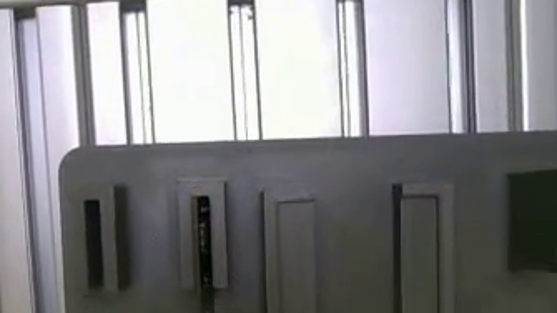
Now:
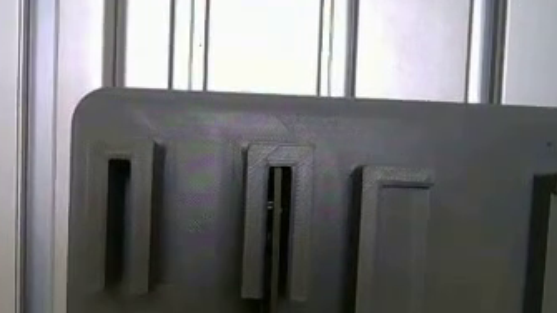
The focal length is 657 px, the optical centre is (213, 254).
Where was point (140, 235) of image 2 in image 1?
[109, 252]
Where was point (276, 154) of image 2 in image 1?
[197, 188]
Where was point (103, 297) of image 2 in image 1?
[91, 298]
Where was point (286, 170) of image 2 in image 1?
[205, 199]
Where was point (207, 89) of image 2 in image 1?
[152, 140]
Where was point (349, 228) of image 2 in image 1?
[261, 234]
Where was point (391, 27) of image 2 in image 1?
[281, 85]
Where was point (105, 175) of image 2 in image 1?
[82, 212]
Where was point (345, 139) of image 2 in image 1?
[252, 170]
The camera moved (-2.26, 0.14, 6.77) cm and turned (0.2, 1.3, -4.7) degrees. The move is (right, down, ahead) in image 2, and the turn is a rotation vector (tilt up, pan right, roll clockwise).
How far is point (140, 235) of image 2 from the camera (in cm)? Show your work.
Same point in image 1: (109, 252)
Lens distortion: small
Without the rotation = (109, 252) rotated by (-0.2, -1.3, 4.7) degrees = (94, 245)
Disparity in x = 94 - 140 = -46 px
Pixels from centre = 94 - 213 = -119 px
Depth = (focal length * move right - pixels from centre * move ahead) / disparity = (657 * (-2.26) - (-119) * 6.77) / (-46) = (-1484.82 - (-805.63)) / (-46) = -679.19 / (-46) = 14.8 cm
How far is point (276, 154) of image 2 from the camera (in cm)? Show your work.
Same point in image 1: (197, 188)
Lens distortion: small
Without the rotation = (197, 188) rotated by (-0.2, -1.3, 4.7) degrees = (187, 189)
Disparity in x = 187 - 276 = -89 px
Pixels from centre = 187 - 213 = -26 px
Depth = (focal length * move right - pixels from centre * move ahead) / disparity = (657 * (-2.26) - (-26) * 6.77) / (-89) = (-1484.82 - (-176.02)) / (-89) = -1308.8 / (-89) = 14.7 cm
